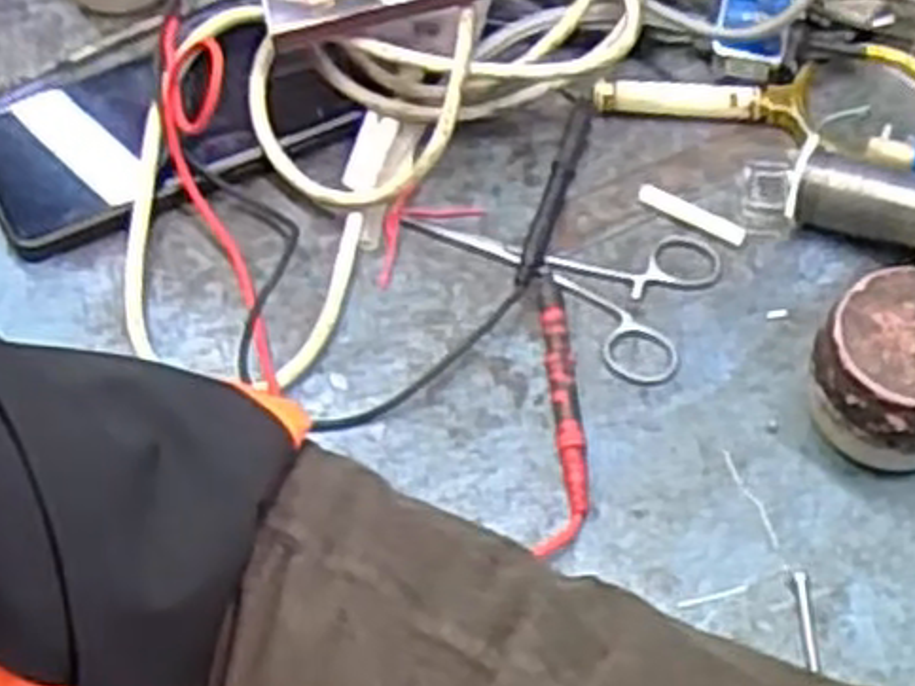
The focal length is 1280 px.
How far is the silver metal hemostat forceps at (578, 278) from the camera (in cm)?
50.9
